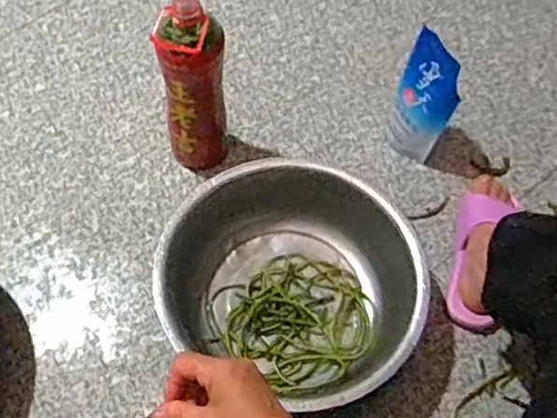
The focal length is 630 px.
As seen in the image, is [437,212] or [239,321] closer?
[239,321]

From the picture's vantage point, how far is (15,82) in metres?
1.06

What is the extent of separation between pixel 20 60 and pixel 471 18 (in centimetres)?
79.4

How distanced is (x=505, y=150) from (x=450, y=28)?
257 mm

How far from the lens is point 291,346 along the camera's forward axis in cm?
85.8

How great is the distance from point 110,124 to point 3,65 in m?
0.23

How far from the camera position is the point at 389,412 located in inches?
32.29

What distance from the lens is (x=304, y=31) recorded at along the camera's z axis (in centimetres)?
115.4

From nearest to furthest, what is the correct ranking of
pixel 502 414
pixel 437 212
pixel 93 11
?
pixel 502 414 → pixel 437 212 → pixel 93 11

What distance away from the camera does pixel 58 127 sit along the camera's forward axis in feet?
3.36

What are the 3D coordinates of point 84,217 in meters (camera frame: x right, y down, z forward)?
(-0.299, 0.014, 0.945)

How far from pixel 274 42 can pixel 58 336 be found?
0.62 m

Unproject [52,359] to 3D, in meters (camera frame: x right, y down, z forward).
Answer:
(-0.312, 0.206, 0.834)

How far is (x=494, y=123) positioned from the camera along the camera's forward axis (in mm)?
1082

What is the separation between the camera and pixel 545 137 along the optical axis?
1073 millimetres

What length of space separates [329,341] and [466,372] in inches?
7.38

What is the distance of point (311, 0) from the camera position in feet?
3.91

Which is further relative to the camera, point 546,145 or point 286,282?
point 546,145

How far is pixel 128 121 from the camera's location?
3.403 feet

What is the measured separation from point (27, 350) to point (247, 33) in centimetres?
65.1

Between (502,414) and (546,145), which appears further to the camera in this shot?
(546,145)

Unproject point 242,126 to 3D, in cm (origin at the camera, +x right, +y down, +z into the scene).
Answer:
(-6.2, -13.1, 103.9)

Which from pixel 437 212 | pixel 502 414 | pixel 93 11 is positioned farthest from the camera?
pixel 93 11
